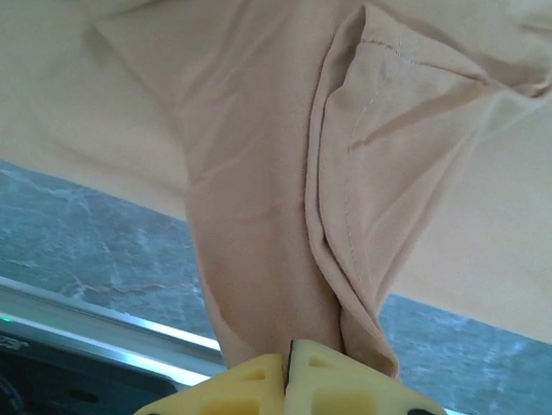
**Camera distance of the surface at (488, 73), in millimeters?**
Roughly 148 mm.

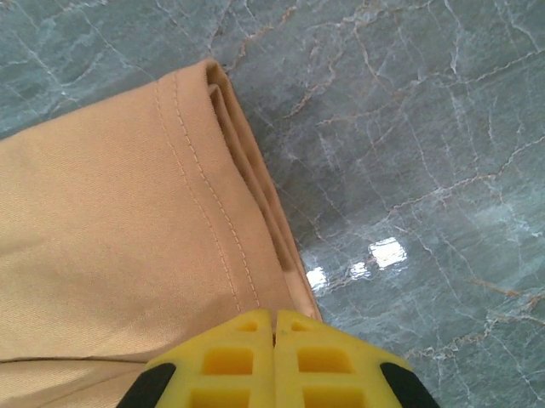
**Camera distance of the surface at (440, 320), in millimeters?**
Roughly 136 mm.

